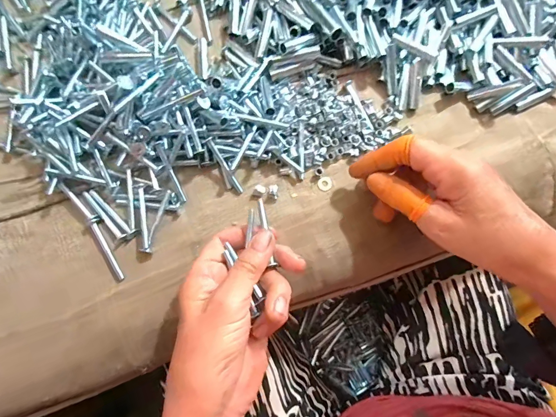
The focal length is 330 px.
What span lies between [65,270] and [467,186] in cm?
31.7

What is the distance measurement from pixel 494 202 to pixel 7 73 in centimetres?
42.8

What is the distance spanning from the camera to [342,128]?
306mm

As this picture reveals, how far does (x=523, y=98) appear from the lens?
323 mm

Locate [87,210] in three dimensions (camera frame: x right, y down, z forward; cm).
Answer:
(-16.3, 0.2, 28.0)

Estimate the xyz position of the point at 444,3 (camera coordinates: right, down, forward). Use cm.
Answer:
(16.5, -20.3, 32.4)

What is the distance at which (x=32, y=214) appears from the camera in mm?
279

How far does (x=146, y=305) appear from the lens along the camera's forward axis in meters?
0.274

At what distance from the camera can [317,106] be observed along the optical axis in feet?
1.002

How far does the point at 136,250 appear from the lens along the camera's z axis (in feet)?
0.926

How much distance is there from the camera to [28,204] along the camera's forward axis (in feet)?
0.914

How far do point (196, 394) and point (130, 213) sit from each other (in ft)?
0.514

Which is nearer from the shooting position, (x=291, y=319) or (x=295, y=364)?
(x=295, y=364)

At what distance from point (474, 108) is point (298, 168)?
0.193 meters

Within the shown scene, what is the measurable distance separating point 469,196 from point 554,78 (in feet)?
0.715

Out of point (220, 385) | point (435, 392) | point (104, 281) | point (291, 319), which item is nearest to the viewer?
point (220, 385)

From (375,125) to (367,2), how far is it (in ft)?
0.383

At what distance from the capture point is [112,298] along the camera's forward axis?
10.75 inches

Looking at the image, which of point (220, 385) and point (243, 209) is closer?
point (220, 385)

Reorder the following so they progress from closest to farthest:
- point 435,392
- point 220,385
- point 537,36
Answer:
point 220,385, point 537,36, point 435,392

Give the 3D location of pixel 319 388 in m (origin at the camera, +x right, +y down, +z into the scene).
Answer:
(0.051, 0.224, 0.407)

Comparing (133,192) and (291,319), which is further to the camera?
(291,319)

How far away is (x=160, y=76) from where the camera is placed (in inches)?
10.92
